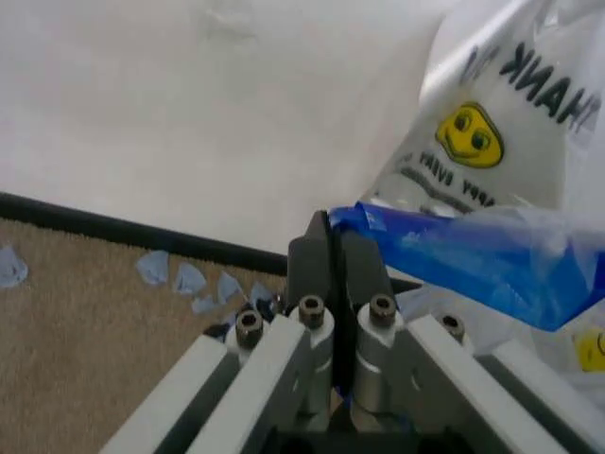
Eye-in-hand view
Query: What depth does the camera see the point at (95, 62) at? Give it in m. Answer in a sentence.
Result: In camera coordinates, the point at (95, 62) has a depth of 0.372 meters.
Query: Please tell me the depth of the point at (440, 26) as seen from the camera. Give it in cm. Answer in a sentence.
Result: The point at (440, 26) has a depth from the camera of 33.9 centimeters.
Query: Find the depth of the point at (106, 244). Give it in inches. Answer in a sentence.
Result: Along the camera's viewing axis, the point at (106, 244) is 22.6 inches out.
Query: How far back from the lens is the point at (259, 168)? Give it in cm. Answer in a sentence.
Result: The camera sees the point at (259, 168) at a depth of 48.4 centimeters.
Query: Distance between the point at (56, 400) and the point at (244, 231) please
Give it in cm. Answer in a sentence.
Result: A straight line from the point at (56, 400) to the point at (244, 231) would be 34.3 centimeters long.
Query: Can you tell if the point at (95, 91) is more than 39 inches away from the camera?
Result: nope
